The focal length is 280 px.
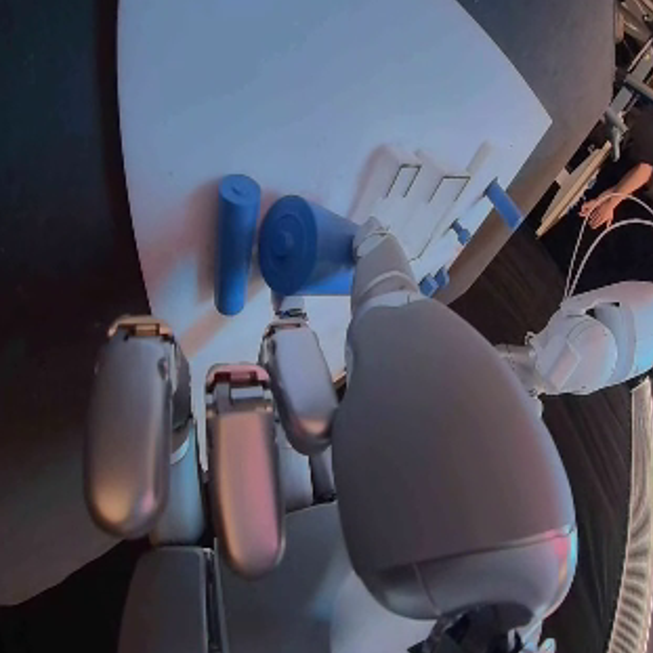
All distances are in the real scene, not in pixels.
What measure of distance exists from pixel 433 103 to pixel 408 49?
0.038 metres

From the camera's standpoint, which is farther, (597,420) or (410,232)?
(597,420)

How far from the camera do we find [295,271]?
10.9cm

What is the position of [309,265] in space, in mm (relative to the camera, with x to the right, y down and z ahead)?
(-6, -18, 106)

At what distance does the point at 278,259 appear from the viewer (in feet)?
0.369

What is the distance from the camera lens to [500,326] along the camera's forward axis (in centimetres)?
128.0

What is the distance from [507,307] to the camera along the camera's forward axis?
136.9 centimetres

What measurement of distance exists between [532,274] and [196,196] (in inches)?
81.55

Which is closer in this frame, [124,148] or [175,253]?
[124,148]

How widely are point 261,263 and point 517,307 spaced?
1724 millimetres

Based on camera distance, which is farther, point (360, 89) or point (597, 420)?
point (597, 420)

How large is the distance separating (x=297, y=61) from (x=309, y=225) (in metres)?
0.047

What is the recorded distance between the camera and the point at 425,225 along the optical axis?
0.590ft

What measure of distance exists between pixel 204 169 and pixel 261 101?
0.082ft

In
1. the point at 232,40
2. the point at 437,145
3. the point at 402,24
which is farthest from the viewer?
the point at 437,145

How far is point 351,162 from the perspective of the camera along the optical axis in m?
0.122

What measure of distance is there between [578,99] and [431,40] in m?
0.356

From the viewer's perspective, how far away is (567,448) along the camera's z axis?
114.8 cm

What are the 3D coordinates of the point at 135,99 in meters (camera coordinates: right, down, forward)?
(-0.050, -0.046, 0.055)

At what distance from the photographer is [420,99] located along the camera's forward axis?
0.115 m

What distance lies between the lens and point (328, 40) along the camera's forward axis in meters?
0.074

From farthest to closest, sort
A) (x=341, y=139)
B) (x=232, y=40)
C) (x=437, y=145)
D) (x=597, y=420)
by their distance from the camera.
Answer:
(x=597, y=420) > (x=437, y=145) > (x=341, y=139) > (x=232, y=40)

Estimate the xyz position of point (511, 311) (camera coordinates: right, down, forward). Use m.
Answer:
(1.037, -0.072, 1.371)
